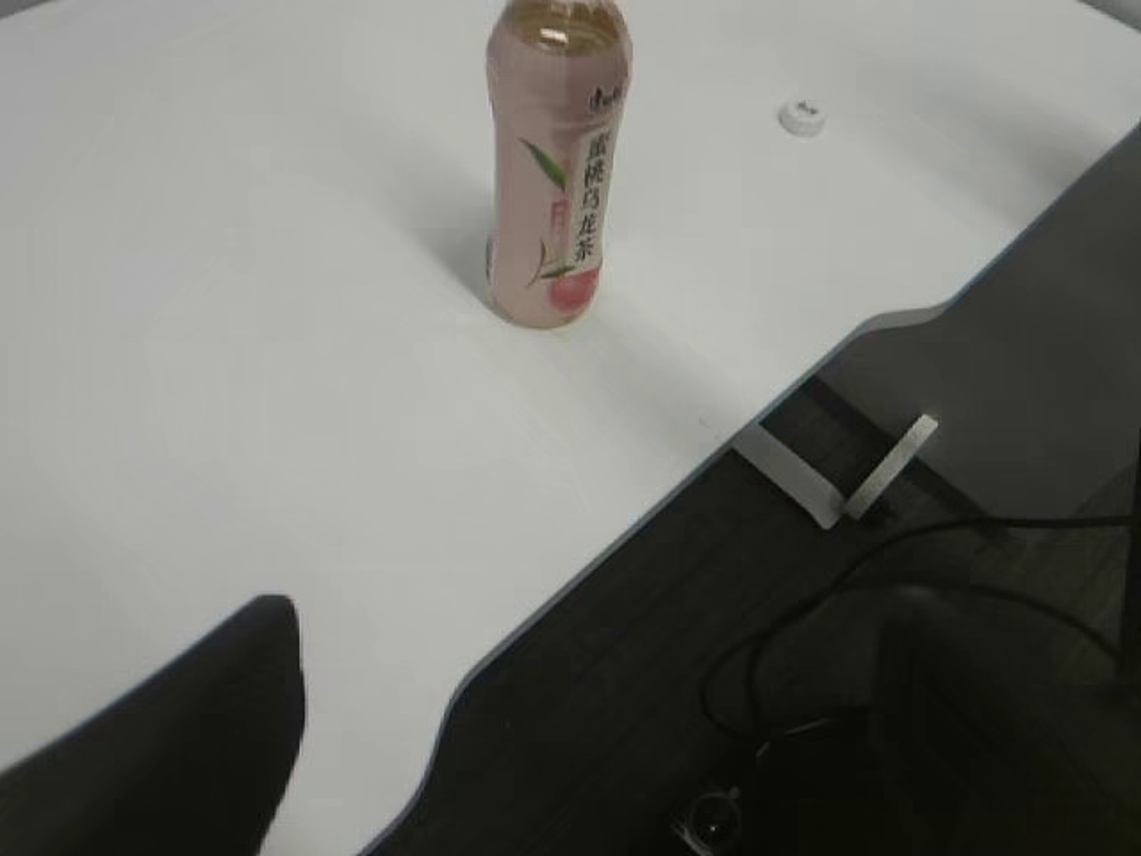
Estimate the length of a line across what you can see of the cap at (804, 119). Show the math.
True size ≈ 2.5 cm
Edges: (778, 119), (824, 119)
Size in pixels = 824 - 778 = 46 px
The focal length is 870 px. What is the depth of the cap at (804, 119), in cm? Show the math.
Depth = focal length × true size / size in pixels = 870 × 2.5 / 46 = 47.3 cm
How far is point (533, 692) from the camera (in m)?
0.946
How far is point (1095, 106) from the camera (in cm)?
53.2
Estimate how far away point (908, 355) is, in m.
1.006
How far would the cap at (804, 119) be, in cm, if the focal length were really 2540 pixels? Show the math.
Depth = focal length × true size / size in pixels = 2540 × 2.5 / 46 = 138.0 cm
